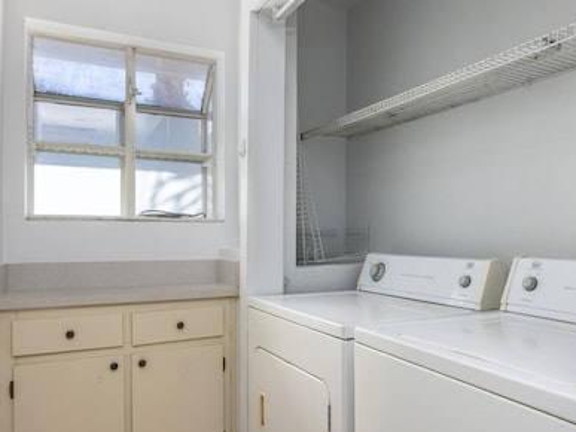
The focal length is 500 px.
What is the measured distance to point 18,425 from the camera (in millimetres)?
2168

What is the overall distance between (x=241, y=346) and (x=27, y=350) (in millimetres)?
882

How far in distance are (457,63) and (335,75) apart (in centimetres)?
103

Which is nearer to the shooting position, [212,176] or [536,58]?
[536,58]

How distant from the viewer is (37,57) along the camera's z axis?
2.77 m

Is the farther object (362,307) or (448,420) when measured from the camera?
(362,307)

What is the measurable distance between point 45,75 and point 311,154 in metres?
1.49

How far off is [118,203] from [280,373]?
1.51 m

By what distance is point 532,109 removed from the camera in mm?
1843

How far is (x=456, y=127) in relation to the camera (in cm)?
222

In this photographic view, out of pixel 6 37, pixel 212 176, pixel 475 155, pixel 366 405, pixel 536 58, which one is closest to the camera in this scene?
pixel 366 405

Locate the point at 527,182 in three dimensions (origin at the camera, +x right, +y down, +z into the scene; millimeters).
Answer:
(927, -129, 1865)

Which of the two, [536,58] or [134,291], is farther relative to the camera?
[134,291]

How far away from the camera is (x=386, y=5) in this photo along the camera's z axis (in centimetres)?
279

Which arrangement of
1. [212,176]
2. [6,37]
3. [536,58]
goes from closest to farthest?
[536,58] < [6,37] < [212,176]

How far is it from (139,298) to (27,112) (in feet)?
3.73

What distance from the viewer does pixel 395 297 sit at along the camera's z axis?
2.06 meters

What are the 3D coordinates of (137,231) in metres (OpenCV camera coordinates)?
(-0.80, 0.09, 2.79)

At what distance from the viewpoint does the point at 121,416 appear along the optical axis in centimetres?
230

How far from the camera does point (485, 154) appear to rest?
206 cm

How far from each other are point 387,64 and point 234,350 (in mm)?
1728

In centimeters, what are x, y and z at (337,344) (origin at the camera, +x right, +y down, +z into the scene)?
(15, 37, 145)

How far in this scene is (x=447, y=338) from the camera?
1207mm
